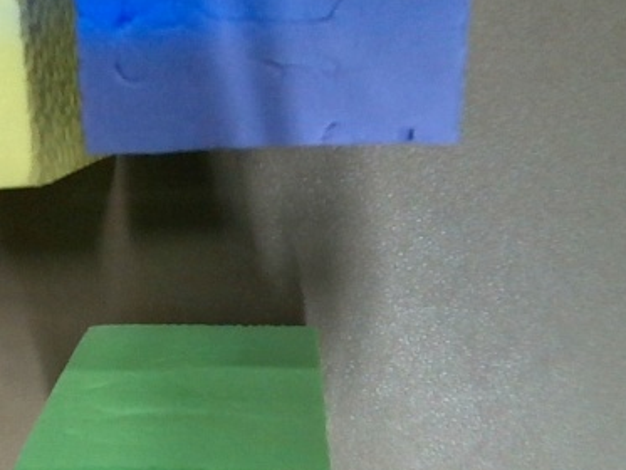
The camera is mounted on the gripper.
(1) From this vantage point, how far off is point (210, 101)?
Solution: approximately 105 mm
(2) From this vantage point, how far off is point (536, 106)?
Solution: approximately 169 mm
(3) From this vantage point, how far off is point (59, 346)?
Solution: approximately 177 mm
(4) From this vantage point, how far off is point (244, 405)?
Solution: approximately 131 mm
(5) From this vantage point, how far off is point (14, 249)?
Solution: approximately 170 mm
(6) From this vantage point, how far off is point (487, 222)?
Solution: approximately 175 mm
